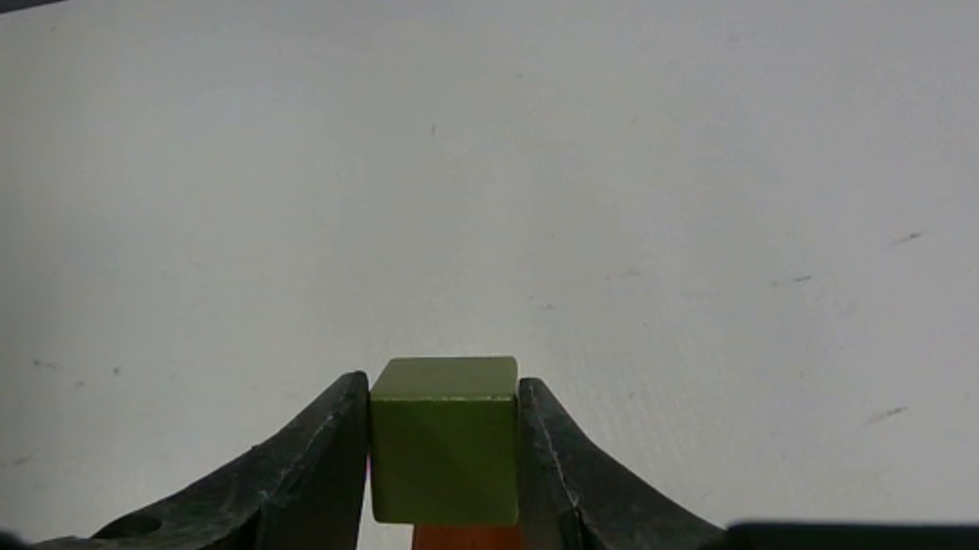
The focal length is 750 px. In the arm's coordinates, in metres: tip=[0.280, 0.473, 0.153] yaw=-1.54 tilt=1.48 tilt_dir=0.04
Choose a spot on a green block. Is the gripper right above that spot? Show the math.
Green block: pixel (443, 411)
Going straight down, the gripper lands at: (441, 395)
Gap right in the image ≈ 0.001 m
Gap up in the image ≈ -0.004 m
Image right, in the arm's axes = (cos(yaw), sin(yaw)) = (cos(-1.54), sin(-1.54)) = (0.031, -1.000)
Image up, in the arm's axes = (-sin(yaw), cos(yaw)) = (1.000, 0.031)
Move = gap right · image right + gap up · image up = 0.001 · (0.031, -1.000) + (-0.004) · (1.000, 0.031) = (-0.004, -0.001) m
Target = tip + move = (0.280, 0.473) + (-0.004, -0.001) = (0.276, 0.472) m
Distance to move = √((-0.004)² + (-0.001)²) = 0.004 m
Lined up (within 0.02 m)? 0.004 < 0.02, so yes
